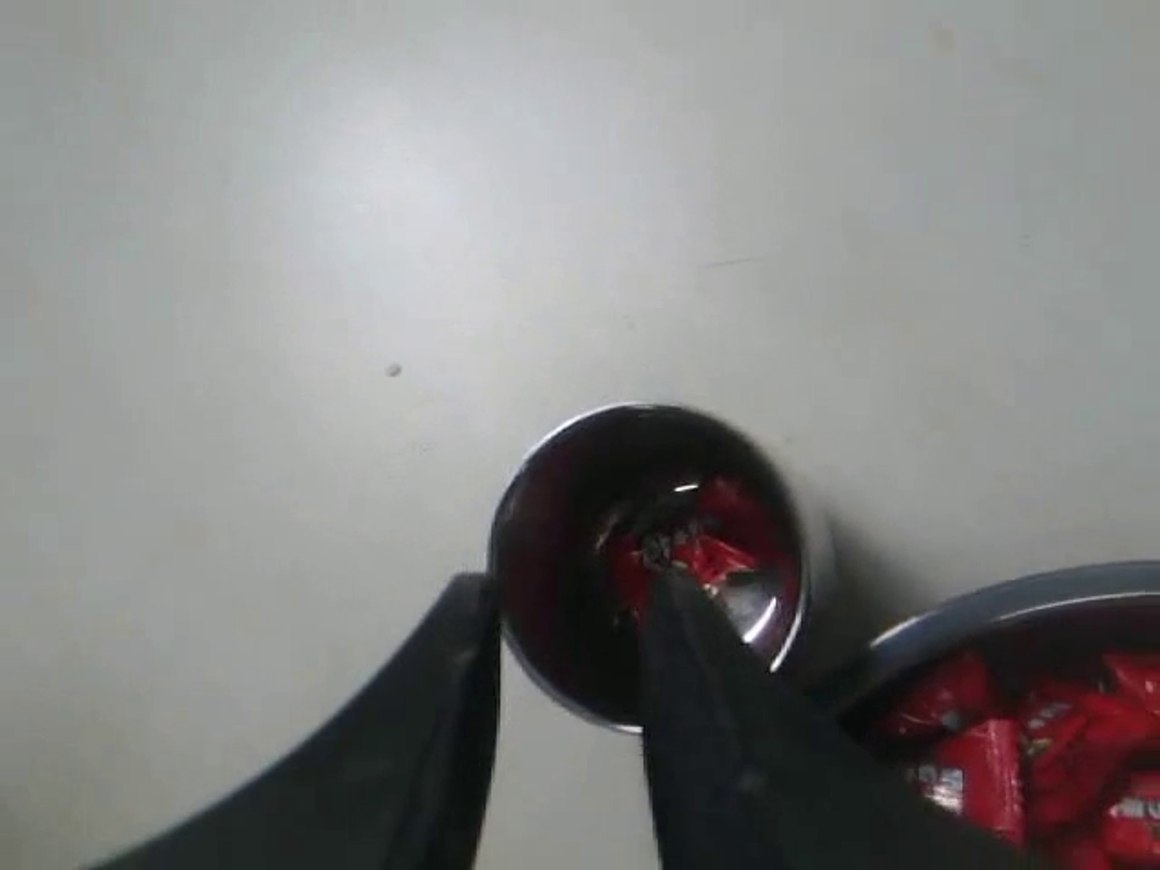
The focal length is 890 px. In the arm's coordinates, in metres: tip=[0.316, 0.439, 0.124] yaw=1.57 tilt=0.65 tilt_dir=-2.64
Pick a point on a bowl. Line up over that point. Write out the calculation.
Bowl: at (613, 452)
Spot straight below the gripper: (737, 607)
Offset right in the image: about -0.019 m
Offset up in the image: about 0.036 m
Image right, in the arm's axes = (cos(yaw), sin(yaw)) = (cos(1.57), sin(1.57)) = (0.001, 1.000)
Image up, in the arm's axes = (-sin(yaw), cos(yaw)) = (-1.000, 0.001)
Move = offset right * image right + offset up * image up = -0.019 * (0.001, 1.000) + 0.036 * (-1.000, 0.001) = (-0.036, -0.019) m
New position = tip + move = (0.316, 0.439) + (-0.036, -0.019) = (0.280, 0.420) m
Length of the move = sqrt((-0.036)^2 + (-0.019)^2) = 0.041 m
Already lined up (within 0.02 m)? 0.041 >= 0.02, so no
